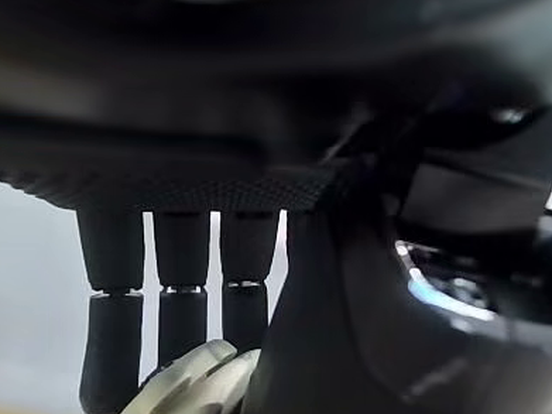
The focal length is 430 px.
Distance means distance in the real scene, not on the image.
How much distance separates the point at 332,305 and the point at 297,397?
0.058 ft

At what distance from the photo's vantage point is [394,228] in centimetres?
6.2

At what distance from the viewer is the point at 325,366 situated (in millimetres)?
65

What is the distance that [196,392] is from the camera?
98 mm

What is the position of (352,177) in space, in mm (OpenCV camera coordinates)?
(12, -4, 69)

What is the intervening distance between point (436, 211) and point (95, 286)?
0.10 m

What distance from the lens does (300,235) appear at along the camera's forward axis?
3.03 inches

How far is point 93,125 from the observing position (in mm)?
57

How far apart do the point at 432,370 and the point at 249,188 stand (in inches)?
1.66

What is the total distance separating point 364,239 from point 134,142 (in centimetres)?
3.5

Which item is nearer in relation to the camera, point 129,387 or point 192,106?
point 192,106

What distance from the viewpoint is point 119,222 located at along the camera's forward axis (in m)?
0.12

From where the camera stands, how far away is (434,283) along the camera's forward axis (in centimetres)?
5.8

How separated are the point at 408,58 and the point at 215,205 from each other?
0.05 meters

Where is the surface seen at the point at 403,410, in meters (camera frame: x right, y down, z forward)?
(0.018, 0.029, 0.059)

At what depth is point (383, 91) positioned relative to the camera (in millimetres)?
58

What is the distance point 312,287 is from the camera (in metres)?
0.07

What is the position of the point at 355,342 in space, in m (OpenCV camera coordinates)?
(0.012, 0.020, 0.062)

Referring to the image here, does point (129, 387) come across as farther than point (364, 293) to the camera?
Yes
